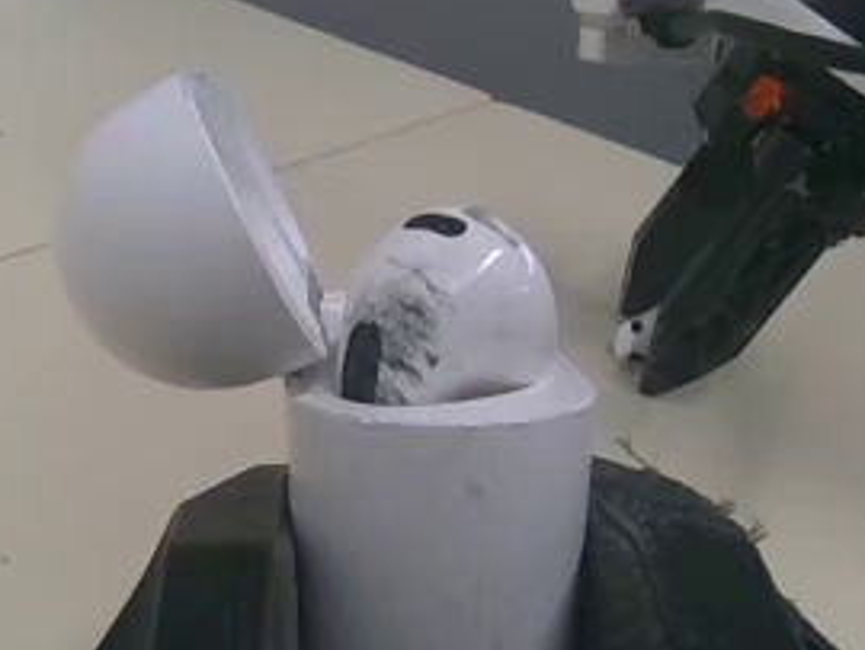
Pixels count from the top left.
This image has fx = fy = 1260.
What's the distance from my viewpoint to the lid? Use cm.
7.9 cm
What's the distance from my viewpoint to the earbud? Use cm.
8.0 cm
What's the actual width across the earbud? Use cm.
1.4 cm
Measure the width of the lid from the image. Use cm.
1.5 cm
